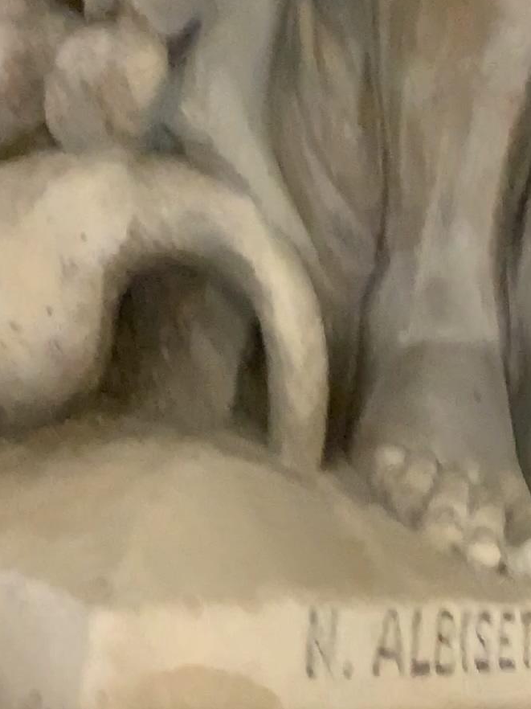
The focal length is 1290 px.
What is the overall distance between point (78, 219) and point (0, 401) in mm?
205

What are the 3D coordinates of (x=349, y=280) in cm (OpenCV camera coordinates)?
(10, -9, 159)

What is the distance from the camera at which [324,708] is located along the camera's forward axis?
1.06 metres

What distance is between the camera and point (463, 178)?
141 cm

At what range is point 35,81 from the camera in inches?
54.9

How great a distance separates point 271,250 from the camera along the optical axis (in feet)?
4.45

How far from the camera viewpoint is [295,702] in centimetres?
103

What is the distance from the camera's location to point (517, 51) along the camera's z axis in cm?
132

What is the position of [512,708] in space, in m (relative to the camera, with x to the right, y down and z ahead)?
(0.24, 0.34, 1.23)

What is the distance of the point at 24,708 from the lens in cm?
94

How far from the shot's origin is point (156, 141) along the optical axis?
1.41 m

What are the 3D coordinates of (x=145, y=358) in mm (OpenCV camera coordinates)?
(-139, 5, 1492)

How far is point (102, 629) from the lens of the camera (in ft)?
2.95
